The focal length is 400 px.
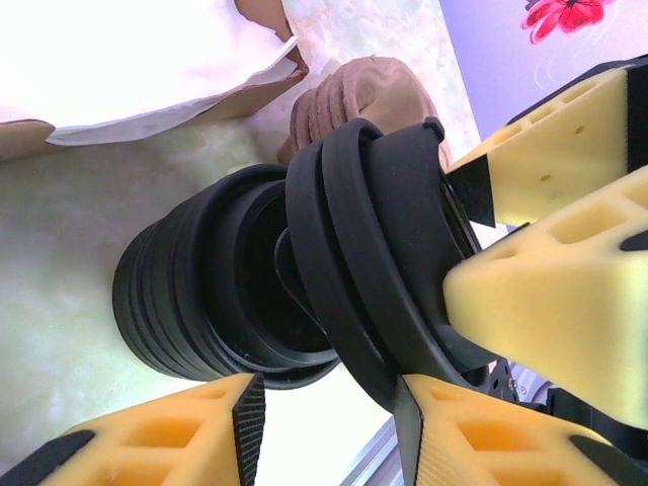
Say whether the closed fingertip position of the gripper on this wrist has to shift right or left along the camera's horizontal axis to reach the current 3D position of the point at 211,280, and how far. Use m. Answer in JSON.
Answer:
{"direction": "left", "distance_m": 0.038}

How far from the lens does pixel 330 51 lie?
346 mm

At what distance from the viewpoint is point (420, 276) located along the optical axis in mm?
87

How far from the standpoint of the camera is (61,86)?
0.16 meters

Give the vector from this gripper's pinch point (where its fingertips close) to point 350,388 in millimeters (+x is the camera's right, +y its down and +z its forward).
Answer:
(18, 76, 194)

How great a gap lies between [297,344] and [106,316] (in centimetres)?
10.4

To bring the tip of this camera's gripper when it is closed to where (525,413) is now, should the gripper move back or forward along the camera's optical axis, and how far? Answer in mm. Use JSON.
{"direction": "back", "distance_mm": 26}

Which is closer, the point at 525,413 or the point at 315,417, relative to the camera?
the point at 525,413

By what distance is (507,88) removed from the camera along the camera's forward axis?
22.86 inches

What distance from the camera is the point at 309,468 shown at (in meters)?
0.25

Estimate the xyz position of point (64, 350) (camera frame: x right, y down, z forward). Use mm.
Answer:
(-113, 47, 172)

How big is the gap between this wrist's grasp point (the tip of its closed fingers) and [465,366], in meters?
0.03

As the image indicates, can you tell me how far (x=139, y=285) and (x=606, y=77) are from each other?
0.18m

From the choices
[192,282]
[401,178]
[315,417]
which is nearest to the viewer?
[401,178]

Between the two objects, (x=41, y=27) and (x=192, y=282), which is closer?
(x=192, y=282)

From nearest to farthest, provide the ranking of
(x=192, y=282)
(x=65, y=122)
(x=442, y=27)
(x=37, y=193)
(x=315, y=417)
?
(x=192, y=282)
(x=65, y=122)
(x=37, y=193)
(x=315, y=417)
(x=442, y=27)

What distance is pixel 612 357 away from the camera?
0.06m

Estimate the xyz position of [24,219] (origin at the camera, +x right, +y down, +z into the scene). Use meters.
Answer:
(-0.129, -0.010, 0.170)

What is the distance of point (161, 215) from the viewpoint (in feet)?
0.70

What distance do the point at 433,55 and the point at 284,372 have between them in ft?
1.56

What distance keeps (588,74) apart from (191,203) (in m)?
0.15

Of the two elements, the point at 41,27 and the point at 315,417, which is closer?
the point at 41,27

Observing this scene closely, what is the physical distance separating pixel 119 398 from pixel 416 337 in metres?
0.16

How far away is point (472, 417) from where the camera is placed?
70 millimetres

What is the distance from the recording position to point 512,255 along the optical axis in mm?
79

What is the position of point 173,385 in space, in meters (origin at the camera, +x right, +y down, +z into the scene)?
(-0.077, 0.073, 0.202)

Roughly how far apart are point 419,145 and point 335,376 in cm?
22.0
